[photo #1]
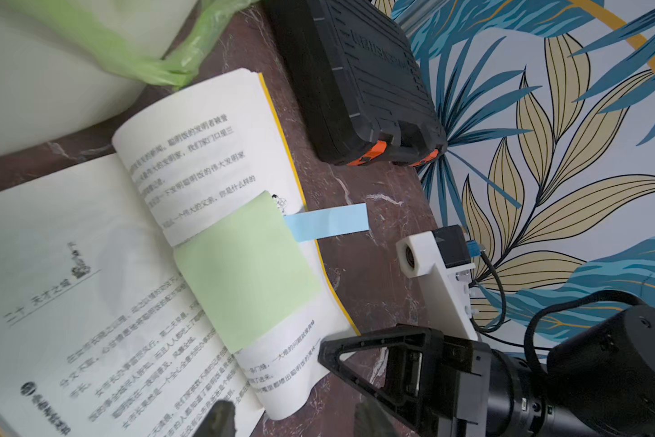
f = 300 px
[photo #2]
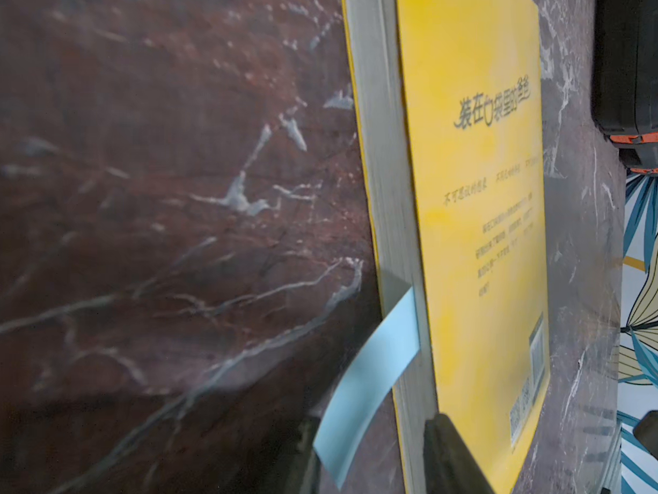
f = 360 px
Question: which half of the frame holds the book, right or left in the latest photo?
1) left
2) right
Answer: 2)

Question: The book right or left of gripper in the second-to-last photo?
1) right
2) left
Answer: 2)

